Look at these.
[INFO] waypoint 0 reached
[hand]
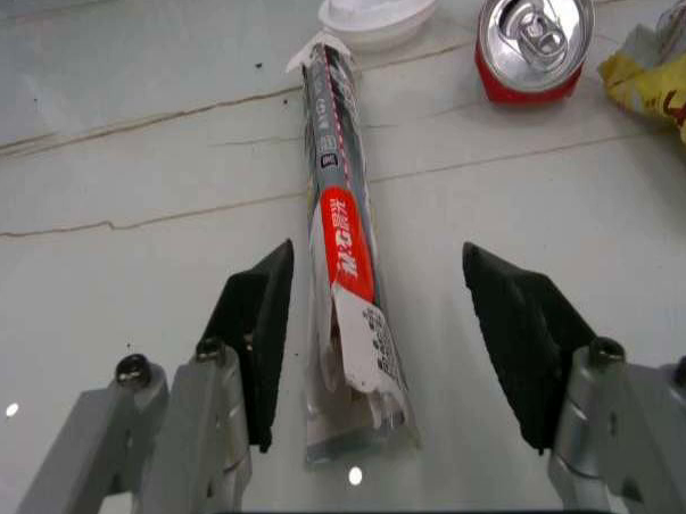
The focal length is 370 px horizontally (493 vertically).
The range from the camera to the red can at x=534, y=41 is 19.1 centimeters.
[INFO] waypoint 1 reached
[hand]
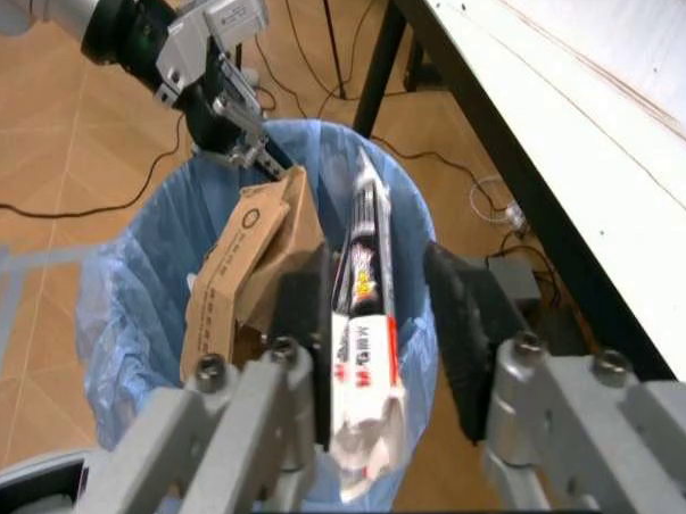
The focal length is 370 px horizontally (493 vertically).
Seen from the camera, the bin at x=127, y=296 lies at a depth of 24.9 centimeters.
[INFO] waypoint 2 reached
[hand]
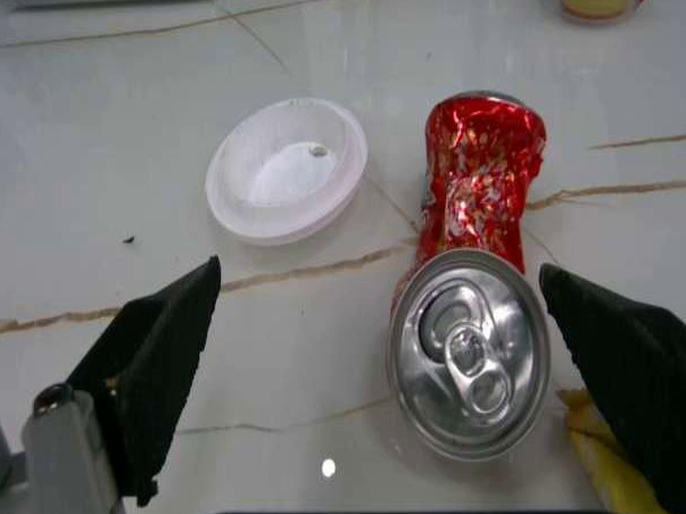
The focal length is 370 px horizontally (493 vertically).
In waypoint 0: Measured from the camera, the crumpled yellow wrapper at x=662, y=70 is 16.6 centimeters away.
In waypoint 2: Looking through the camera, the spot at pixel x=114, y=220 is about 23.6 centimeters away.
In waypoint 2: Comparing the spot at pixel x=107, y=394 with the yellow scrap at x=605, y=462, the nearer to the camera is the spot at pixel x=107, y=394.
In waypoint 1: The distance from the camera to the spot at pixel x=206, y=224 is 32.2 centimeters.
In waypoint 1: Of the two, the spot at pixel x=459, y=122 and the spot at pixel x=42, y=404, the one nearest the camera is the spot at pixel x=42, y=404.
